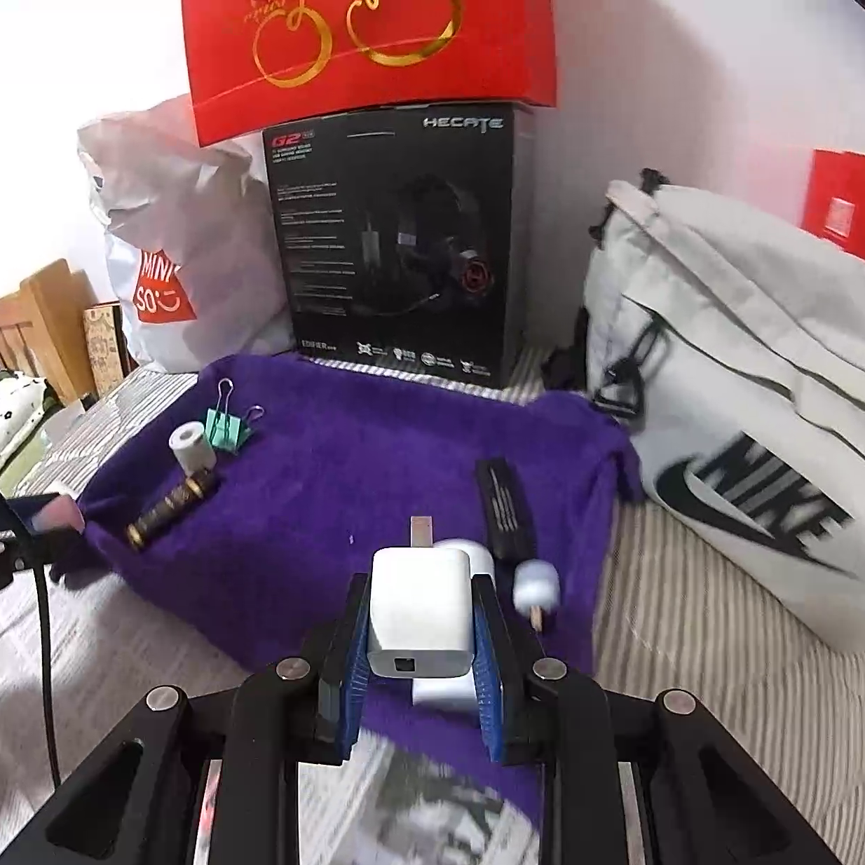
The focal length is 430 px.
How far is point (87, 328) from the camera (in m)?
0.649
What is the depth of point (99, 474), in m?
0.252
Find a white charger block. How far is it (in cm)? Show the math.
Pixel: (421, 621)
Endpoints: (369, 613), (472, 613)
Size in the image = 472 - 369 = 103 px
Real size ≈ 2.5 cm
Distance from the camera = focal length * real size / size in the image = 430 * 2.5 / 103 = 10.4 cm
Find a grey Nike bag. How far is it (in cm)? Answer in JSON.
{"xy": [753, 400], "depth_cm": 17.3}
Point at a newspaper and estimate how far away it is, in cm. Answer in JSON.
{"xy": [394, 833], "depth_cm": 13.9}
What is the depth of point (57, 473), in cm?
31.6
